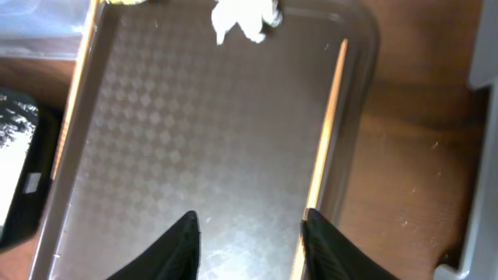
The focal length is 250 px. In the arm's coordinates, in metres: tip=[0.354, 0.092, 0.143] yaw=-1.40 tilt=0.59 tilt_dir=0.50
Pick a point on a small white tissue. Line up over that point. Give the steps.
Small white tissue: pixel (246, 12)
Going straight down, the gripper lands at: (280, 194)
Gap right in the image ≈ -0.031 m
Gap up in the image ≈ 0.179 m
Image right, in the arm's axes = (cos(yaw), sin(yaw)) = (cos(-1.40), sin(-1.40)) = (0.170, -0.985)
Image up, in the arm's axes = (-sin(yaw), cos(yaw)) = (0.985, 0.170)
Move = gap right * image right + gap up * image up = -0.031 * (0.170, -0.985) + 0.179 * (0.985, 0.170) = (0.171, 0.061) m
Target = tip + move = (0.354, 0.092) + (0.171, 0.061) = (0.525, 0.153) m
Distance to move = sqrt(0.171^2 + 0.061^2) = 0.182 m
Lined up to begin with (within 0.02 m)? 0.182 >= 0.02, so no
